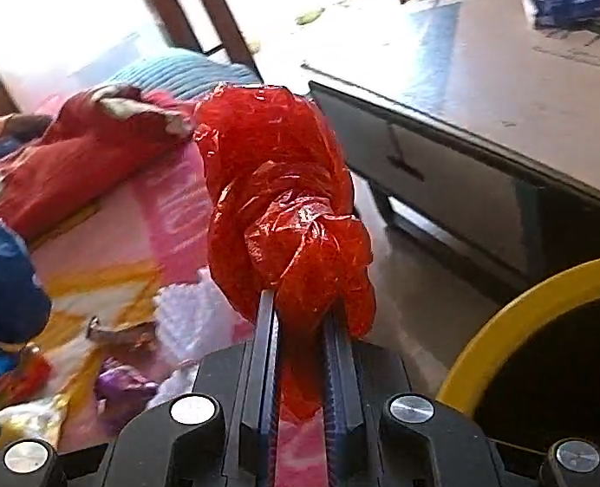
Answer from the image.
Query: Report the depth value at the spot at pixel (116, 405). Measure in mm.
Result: It's about 327 mm away.
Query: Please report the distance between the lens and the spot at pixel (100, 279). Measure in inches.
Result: Approximately 18.7 in.
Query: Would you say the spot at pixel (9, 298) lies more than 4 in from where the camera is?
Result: yes
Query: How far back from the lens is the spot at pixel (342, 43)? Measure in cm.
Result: 110.7 cm or so.
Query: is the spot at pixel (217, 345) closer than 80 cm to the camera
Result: yes
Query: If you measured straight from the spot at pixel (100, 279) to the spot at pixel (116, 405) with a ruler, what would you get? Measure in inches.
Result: They're about 7.0 in apart.
